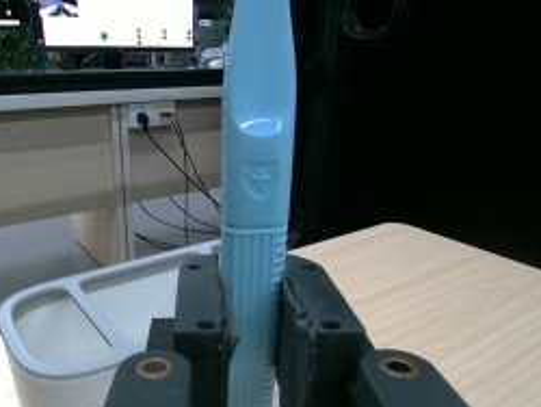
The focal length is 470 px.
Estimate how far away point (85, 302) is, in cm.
21.6
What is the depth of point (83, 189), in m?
1.644
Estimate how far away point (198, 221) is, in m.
2.076
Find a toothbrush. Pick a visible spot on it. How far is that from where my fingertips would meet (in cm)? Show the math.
Where the fingertips would meet: pixel (249, 291), depth ≈ 11.4 cm
Toothbrush: pixel (258, 81), depth ≈ 6.8 cm
Ahead = object depth - fingertip depth = 6.8 - 11.4 = -4.6 cm
Right of the fingertips ≈ -0.2 cm
Down from the fingertips ≈ -3.4 cm
Total distance = √(ahead² + right² + down²) = √((-4.6)² + (-0.2)² + (-3.4)²) = 5.7 cm
